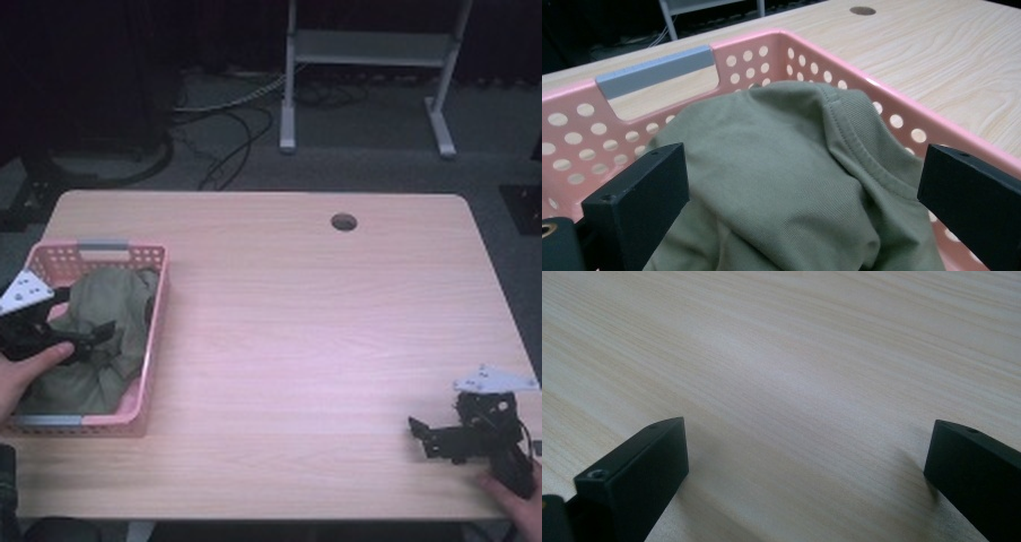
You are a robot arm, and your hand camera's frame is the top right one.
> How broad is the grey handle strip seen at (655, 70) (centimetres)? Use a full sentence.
The physical width of the grey handle strip seen at (655, 70) comes out to 1.5cm.
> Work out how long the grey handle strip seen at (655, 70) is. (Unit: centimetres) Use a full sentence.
The true length of the grey handle strip seen at (655, 70), not its pixel size, is 7.8cm.
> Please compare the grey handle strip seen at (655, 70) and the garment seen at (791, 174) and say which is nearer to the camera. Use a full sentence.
Between the grey handle strip seen at (655, 70) and the garment seen at (791, 174), the lens is nearest to the garment.
